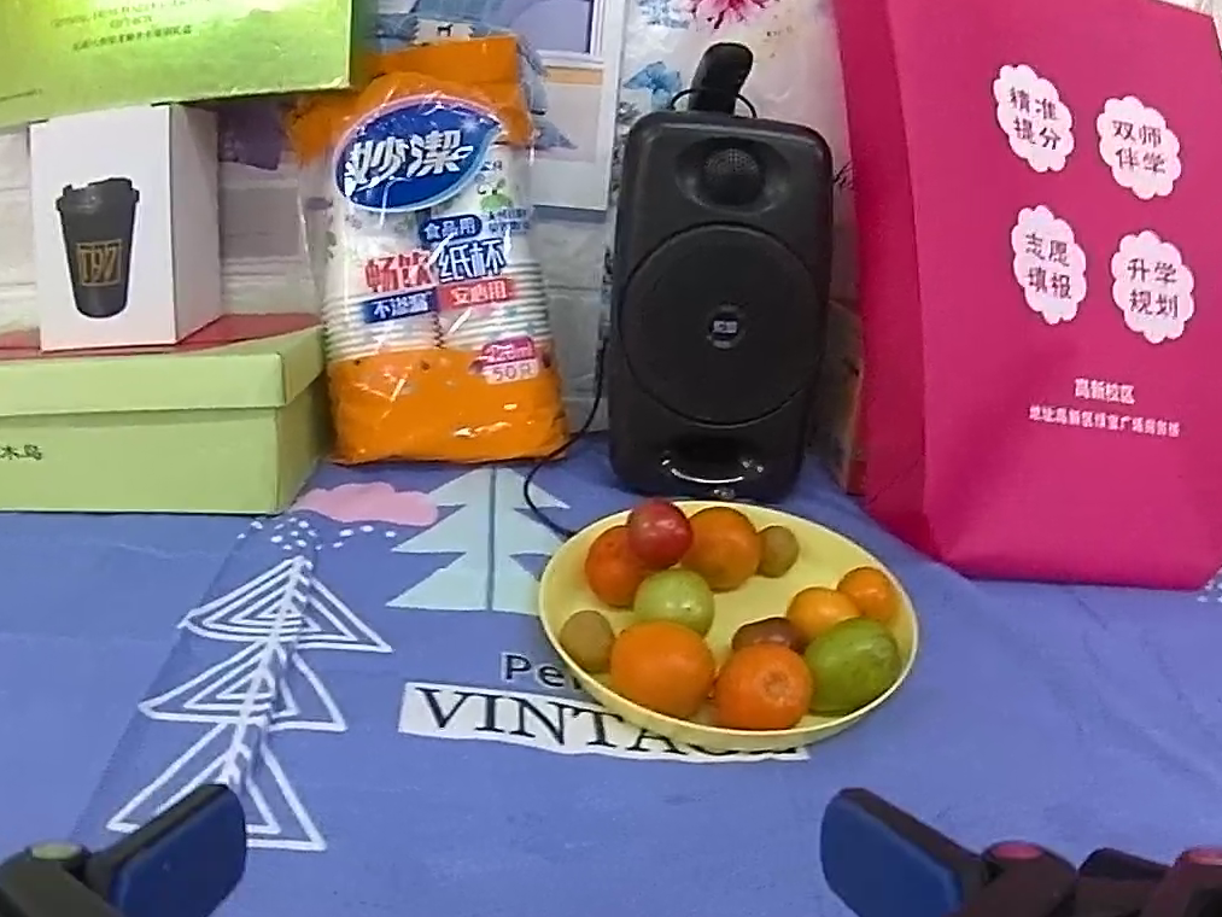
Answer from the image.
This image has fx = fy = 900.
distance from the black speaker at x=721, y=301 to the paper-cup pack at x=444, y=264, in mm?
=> 169 mm.
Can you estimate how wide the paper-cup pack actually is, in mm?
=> 128 mm.
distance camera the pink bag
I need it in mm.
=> 455 mm.
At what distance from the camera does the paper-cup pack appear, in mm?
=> 525 mm.
